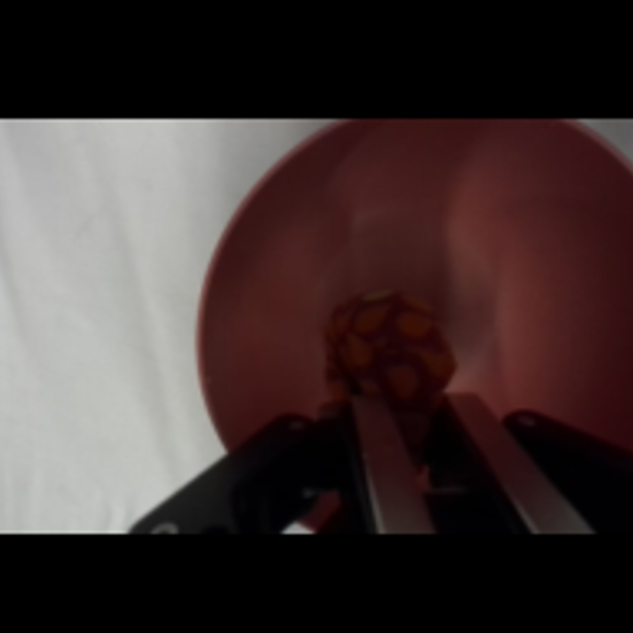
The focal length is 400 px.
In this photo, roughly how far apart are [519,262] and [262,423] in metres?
0.14

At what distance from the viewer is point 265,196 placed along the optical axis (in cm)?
13.5

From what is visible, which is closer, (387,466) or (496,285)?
(387,466)

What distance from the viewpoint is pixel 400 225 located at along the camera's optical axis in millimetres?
189

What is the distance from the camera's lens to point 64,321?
0.661 feet

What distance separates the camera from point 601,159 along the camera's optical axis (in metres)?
0.14

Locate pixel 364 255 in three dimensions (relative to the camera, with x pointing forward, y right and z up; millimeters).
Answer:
(192, 23, 29)

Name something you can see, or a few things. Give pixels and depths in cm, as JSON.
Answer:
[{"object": "pink bowl", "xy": [496, 271], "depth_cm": 19.2}, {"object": "red ball", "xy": [387, 351], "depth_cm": 12.3}]

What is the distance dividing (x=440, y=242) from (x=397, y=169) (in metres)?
0.04

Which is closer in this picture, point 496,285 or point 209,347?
point 209,347

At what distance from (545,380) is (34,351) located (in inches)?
10.13

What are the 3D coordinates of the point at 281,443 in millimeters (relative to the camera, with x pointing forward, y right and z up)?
(98, -9, -32)

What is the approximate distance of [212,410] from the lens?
0.478 ft

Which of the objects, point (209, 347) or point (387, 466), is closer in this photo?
point (387, 466)

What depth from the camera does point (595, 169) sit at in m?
0.14

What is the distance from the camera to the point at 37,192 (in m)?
0.19

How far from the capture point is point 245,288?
158mm

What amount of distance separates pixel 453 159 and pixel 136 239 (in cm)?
14.7
